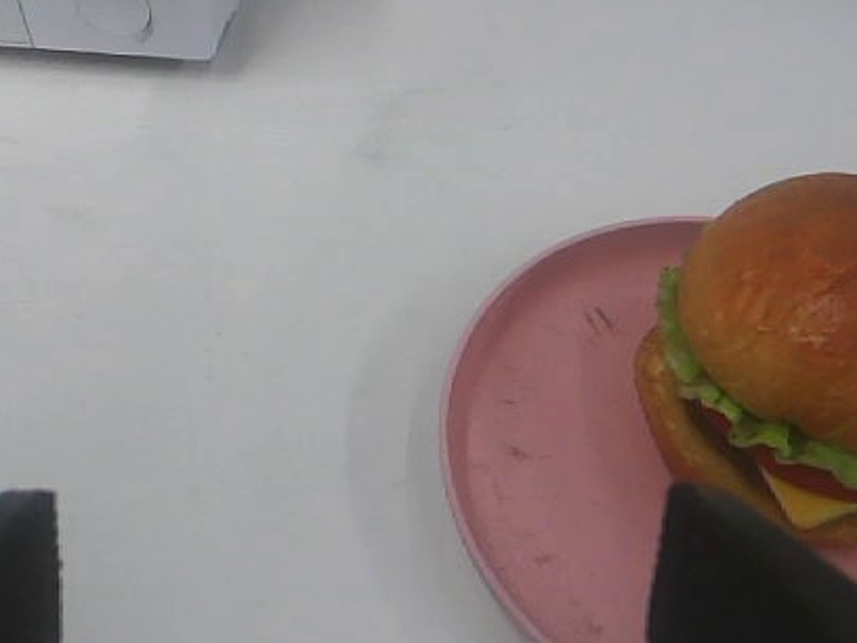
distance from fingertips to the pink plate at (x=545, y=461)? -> The fingertips are 27.3 centimetres from the pink plate at (x=545, y=461).
